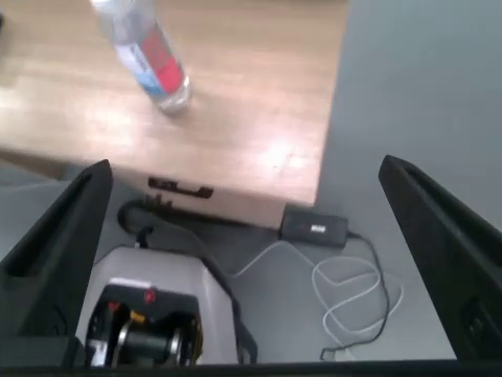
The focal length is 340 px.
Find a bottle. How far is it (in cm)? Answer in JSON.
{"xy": [127, 16], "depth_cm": 30.1}
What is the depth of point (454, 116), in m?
1.163
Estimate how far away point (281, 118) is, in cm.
44.6
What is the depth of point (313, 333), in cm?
107.2
